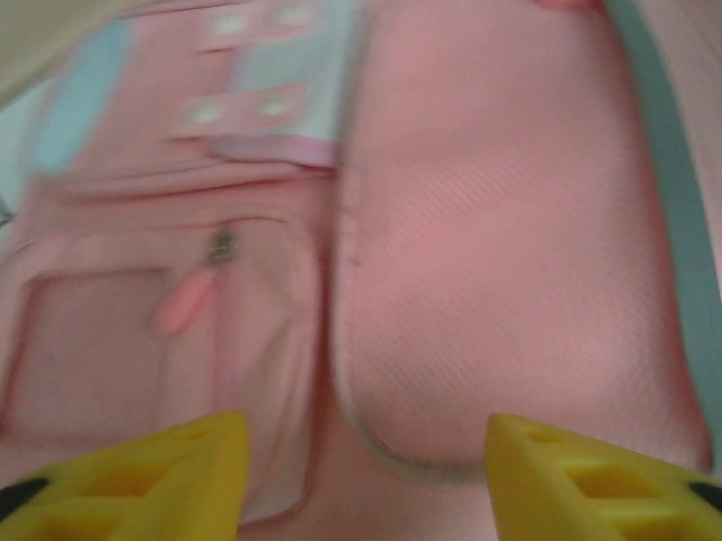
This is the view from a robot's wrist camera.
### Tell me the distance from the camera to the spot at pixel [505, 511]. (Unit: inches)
3.3 inches

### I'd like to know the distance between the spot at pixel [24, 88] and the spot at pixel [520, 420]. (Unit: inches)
16.8 inches

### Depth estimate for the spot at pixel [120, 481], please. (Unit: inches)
2.8 inches

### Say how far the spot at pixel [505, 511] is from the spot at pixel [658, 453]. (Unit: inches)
2.5 inches

